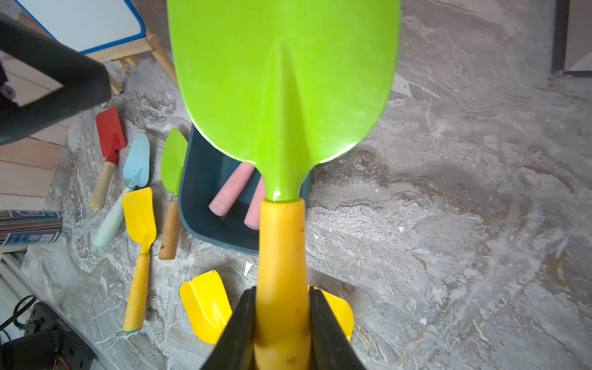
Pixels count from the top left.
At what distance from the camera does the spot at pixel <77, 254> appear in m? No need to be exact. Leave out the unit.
0.42
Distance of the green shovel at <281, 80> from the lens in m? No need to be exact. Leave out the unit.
0.07
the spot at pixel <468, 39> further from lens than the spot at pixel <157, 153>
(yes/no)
No.
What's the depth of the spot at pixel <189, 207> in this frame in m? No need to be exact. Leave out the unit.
0.26
